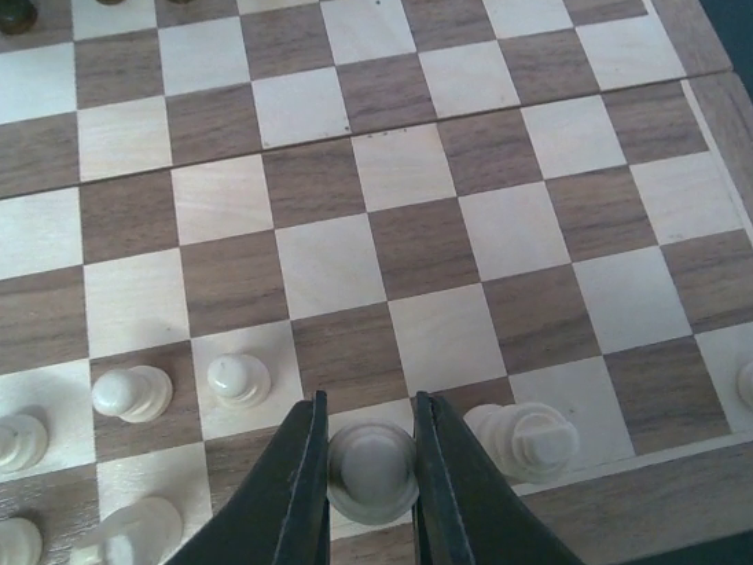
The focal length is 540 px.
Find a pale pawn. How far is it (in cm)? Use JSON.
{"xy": [529, 440], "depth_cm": 10.6}
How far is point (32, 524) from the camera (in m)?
0.146
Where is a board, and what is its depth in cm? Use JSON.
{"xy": [407, 178], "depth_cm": 18.1}
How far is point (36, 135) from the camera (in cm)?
18.3
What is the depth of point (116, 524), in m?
0.123
